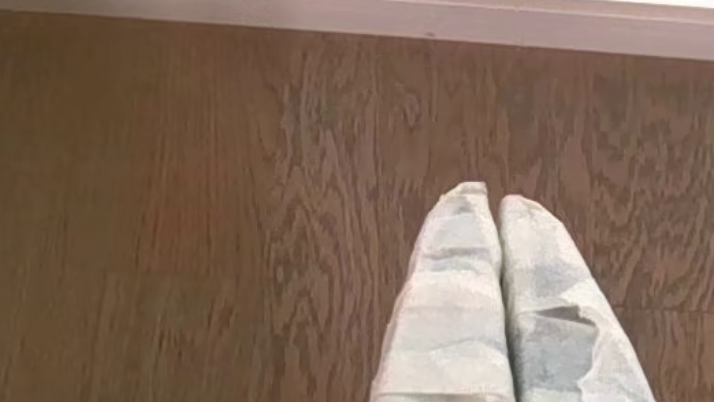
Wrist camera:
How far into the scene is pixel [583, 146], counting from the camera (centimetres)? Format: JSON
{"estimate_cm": 73.4}
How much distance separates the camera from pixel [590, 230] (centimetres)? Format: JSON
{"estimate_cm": 71.3}
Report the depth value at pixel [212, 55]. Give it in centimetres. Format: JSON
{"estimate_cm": 77.4}
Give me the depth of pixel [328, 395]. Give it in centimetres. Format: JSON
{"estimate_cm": 68.2}
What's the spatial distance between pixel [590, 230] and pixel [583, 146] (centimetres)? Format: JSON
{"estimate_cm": 7.3}
